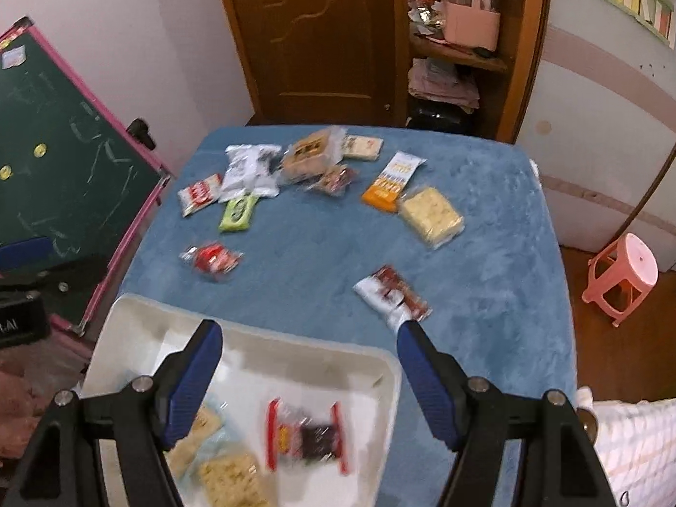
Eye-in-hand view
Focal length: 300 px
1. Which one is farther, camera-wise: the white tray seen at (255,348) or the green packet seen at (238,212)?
The green packet
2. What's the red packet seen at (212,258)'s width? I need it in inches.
Approx. 1.9 inches
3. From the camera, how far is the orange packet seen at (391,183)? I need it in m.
Approx. 0.416 metres
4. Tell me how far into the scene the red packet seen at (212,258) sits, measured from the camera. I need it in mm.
Approx. 378 millimetres
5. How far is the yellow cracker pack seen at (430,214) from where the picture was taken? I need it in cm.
Approx. 36.5 centimetres
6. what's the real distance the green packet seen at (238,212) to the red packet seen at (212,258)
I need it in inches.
Approx. 3.5 inches
